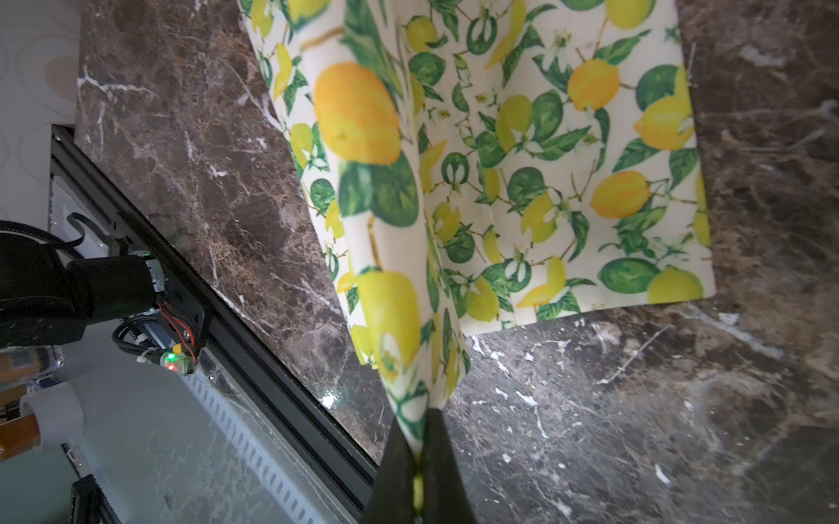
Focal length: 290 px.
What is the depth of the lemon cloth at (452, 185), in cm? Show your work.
Physical size ≈ 23.6 cm
Opposite edges: (316, 230), (690, 107)
Size in pixels = sqrt((690 - 316)^2 + (230 - 107)^2) = 394 px
Distance = focal length * physical size / size in pixels = 290 * 23.6 / 394 = 17.4 cm
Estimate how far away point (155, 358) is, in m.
0.33
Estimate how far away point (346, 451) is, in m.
0.26
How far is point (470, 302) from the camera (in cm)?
18.8
